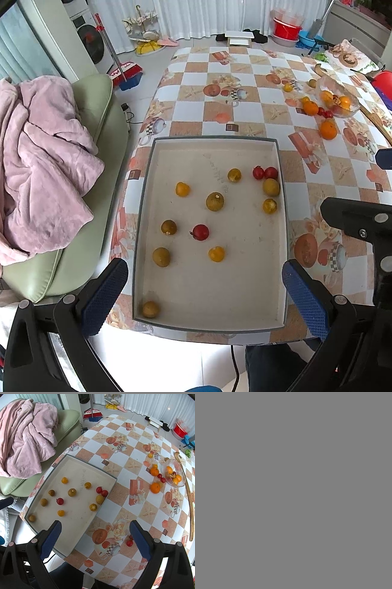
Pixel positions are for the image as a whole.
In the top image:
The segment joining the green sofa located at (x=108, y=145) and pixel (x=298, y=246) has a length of 79.5 cm.
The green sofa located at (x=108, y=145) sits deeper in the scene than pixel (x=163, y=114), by 36.9 cm.
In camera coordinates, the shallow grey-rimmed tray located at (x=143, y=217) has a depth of 27.3 cm.
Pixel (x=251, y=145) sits 30.6 cm from the camera.
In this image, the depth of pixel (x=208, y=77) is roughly 41.8 cm.
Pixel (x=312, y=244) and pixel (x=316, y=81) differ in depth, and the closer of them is pixel (x=312, y=244).
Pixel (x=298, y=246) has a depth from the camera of 24.7 cm.
